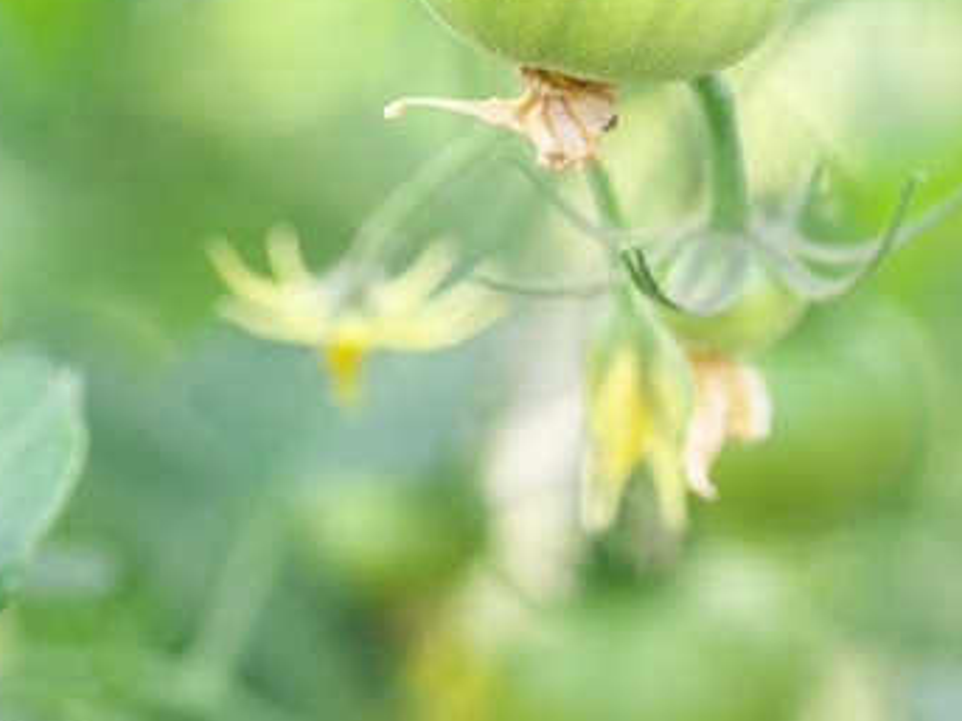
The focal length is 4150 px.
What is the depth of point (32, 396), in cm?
50.4
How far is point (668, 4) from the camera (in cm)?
41.2
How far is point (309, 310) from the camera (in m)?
0.491
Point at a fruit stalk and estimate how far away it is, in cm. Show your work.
Location: (722, 152)
Opposite edges: (713, 74), (733, 228)
Apparent size = sqrt((733 - 713)**2 + (228 - 74)**2) = 155 px
Actual size ~ 1.7 cm
Distance = focal length * actual size / apparent size = 4150 * 1.7 / 155 = 45.5 cm
